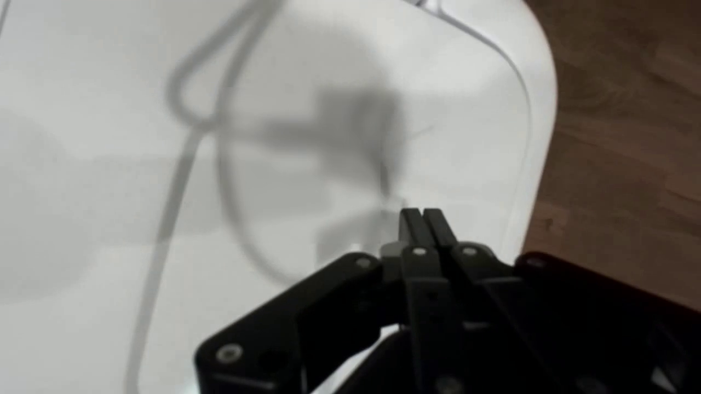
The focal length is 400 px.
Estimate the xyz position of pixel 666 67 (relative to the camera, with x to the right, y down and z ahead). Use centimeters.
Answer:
(77.8, -32.7, 100.0)

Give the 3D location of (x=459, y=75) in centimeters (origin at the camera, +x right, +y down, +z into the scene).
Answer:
(6.2, -7.2, 23.5)

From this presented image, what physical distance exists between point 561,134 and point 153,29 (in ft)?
3.136

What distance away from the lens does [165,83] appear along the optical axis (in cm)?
21.2

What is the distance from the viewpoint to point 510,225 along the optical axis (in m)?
0.249

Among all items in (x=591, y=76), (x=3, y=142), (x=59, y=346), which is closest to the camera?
(x=3, y=142)

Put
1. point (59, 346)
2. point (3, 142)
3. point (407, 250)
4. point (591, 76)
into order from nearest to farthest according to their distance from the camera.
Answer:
point (407, 250) → point (3, 142) → point (59, 346) → point (591, 76)

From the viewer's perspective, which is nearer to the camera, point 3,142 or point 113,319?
point 3,142

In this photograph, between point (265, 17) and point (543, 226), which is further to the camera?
point (543, 226)

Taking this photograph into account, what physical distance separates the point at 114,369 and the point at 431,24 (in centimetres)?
26.2

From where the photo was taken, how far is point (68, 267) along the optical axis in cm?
21.3

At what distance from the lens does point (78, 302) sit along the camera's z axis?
216 mm

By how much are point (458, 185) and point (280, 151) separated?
0.353 feet

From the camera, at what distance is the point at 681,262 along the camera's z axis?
43.41 inches

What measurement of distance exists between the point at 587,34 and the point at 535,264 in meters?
1.028

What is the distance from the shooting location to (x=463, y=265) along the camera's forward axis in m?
0.123

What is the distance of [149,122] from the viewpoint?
21.4 centimetres

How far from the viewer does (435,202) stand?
0.799ft

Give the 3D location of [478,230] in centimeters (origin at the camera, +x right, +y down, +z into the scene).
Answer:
(7.7, 2.0, 24.6)

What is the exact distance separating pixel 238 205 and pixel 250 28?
9.6 centimetres

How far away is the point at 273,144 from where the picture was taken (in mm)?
227

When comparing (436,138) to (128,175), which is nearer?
(128,175)

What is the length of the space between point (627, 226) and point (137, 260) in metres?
1.164
